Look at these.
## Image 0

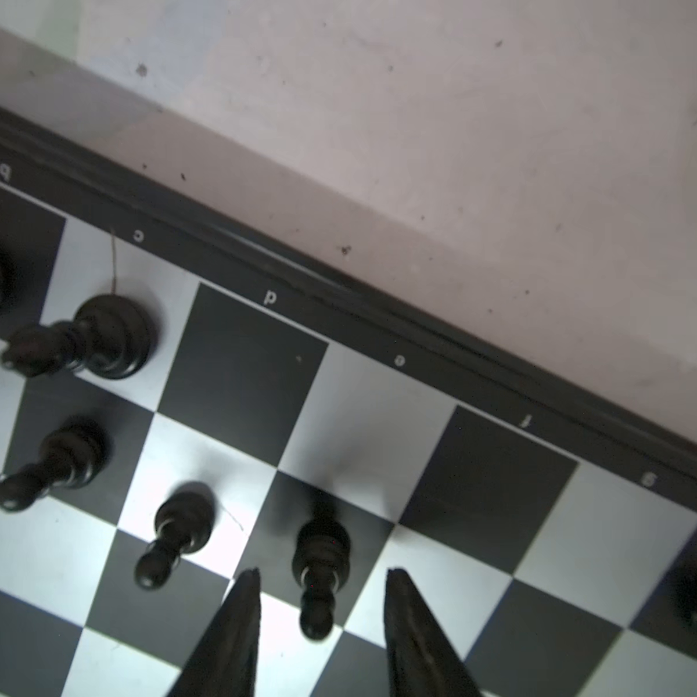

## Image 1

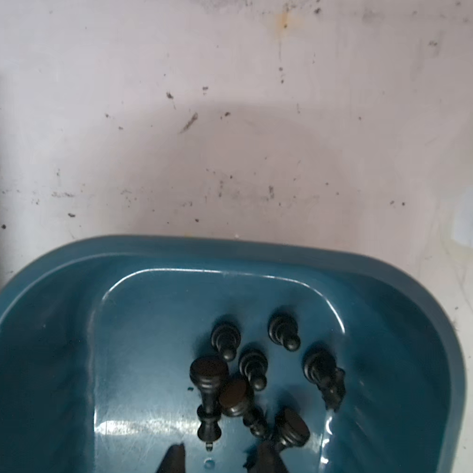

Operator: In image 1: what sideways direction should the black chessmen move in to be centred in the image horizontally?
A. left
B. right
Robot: A.
